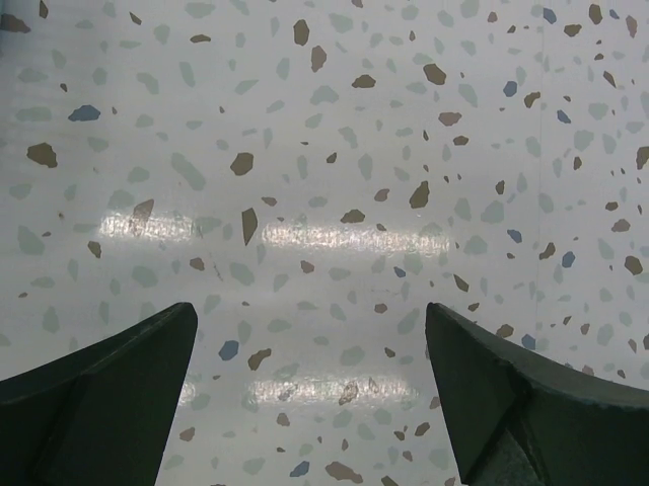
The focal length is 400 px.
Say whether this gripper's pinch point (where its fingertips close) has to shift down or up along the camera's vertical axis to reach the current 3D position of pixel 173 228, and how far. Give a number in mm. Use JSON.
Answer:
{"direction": "up", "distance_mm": 37}

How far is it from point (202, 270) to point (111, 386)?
195mm

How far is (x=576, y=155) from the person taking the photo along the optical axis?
0.350 m

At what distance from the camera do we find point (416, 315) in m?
0.313

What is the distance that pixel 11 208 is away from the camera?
256mm

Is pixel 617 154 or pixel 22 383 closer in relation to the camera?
pixel 22 383

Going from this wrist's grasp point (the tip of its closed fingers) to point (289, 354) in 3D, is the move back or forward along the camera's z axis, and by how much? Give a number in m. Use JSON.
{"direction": "forward", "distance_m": 0.143}

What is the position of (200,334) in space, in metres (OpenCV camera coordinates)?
(-0.092, 0.063, 0.279)

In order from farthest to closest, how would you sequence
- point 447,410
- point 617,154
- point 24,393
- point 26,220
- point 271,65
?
point 617,154 → point 271,65 → point 26,220 → point 447,410 → point 24,393

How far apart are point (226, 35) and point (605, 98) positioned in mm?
337

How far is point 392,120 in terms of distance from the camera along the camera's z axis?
0.314 m

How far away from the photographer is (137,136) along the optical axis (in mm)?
274

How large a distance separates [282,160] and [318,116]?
0.045 m

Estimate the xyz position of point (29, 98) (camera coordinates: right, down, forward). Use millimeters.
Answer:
(-201, -99, 261)

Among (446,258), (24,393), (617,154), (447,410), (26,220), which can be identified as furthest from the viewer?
(617,154)

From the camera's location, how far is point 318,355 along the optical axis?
0.296 metres

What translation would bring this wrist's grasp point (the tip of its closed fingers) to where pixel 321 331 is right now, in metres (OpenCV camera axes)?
(0.001, 0.040, 0.149)

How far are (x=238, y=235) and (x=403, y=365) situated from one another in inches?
6.34

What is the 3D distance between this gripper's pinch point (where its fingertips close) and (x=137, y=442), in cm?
6.8

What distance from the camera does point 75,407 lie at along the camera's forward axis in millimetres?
77

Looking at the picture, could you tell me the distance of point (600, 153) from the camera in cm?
35.6

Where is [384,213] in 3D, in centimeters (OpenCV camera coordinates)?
(4.2, -2.6, 31.0)

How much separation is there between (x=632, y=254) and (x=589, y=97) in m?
0.149

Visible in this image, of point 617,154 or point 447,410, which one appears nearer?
point 447,410

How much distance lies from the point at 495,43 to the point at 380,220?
18.8cm

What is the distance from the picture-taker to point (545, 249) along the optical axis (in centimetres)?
34.0

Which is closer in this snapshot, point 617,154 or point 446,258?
point 446,258
